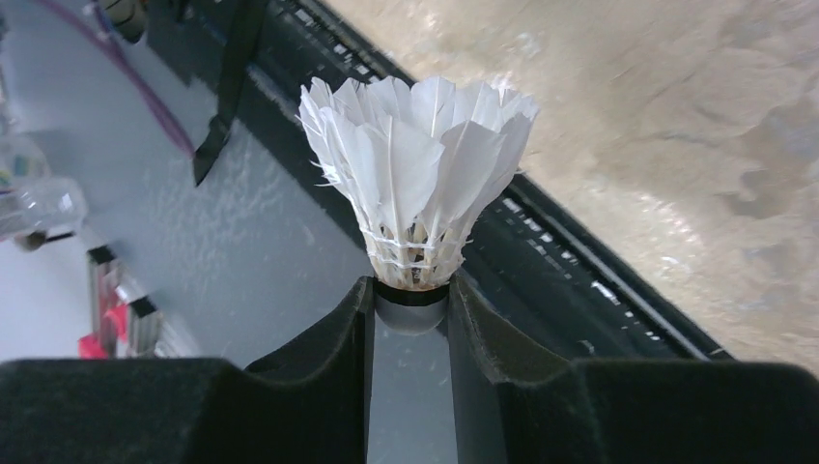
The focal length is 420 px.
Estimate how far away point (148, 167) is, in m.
0.46
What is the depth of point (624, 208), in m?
0.21
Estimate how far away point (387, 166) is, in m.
0.10
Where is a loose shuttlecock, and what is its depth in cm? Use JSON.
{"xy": [420, 164], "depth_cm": 10.1}
